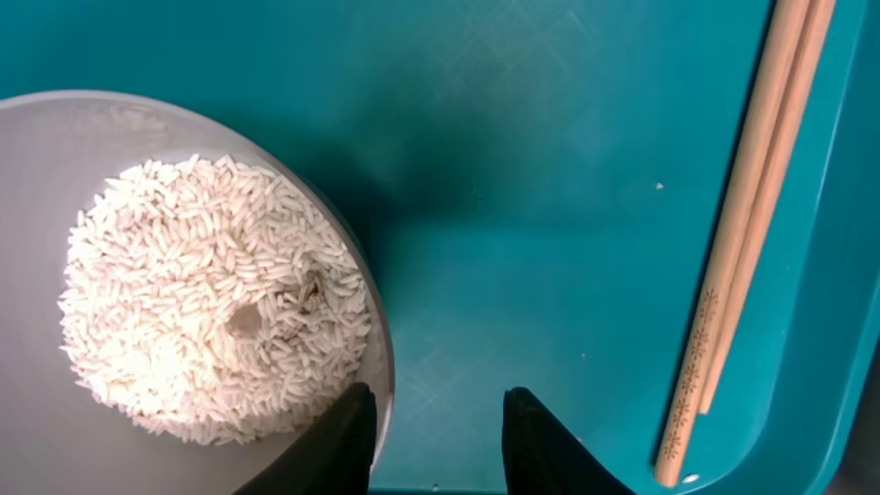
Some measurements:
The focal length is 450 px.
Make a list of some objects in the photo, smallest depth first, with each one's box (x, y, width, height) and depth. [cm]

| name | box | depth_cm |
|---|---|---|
| wooden chopstick | [654, 0, 156, 487] | 12.6 |
| wooden chopstick | [700, 0, 136, 414] | 12.7 |
| white rice | [59, 157, 312, 287] | 13.2 |
| teal tray | [0, 0, 880, 494] | 13.9 |

